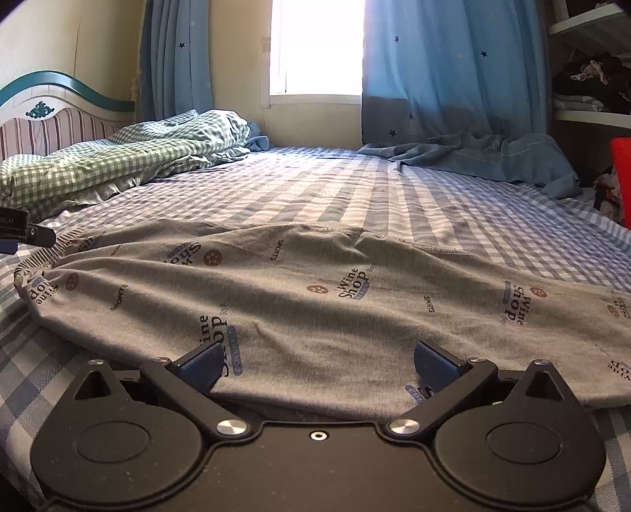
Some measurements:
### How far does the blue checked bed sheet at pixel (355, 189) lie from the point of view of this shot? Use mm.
561 mm.

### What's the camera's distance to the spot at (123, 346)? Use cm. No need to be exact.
14 cm.

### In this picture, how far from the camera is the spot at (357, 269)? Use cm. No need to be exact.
24 cm.

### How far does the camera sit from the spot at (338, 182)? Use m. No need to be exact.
0.61 m.

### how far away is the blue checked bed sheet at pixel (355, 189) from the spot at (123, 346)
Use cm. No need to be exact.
50 cm.

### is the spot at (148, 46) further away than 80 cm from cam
Yes.

